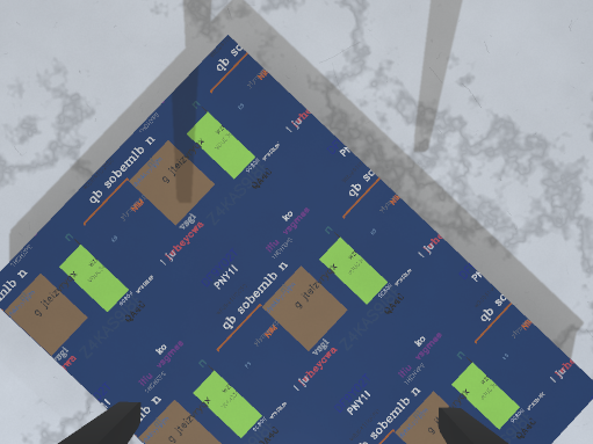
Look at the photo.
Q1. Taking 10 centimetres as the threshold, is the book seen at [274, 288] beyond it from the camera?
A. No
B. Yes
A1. B. Yes

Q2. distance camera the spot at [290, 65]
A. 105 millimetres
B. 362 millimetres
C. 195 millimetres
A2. C. 195 millimetres

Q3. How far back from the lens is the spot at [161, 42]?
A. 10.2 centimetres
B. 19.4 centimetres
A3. B. 19.4 centimetres

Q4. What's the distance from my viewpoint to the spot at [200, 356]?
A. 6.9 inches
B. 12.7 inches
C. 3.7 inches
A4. A. 6.9 inches

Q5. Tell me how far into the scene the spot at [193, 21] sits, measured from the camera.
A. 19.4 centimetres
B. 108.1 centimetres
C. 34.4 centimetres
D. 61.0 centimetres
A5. A. 19.4 centimetres

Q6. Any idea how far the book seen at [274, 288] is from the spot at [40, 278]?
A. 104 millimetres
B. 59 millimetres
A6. A. 104 millimetres

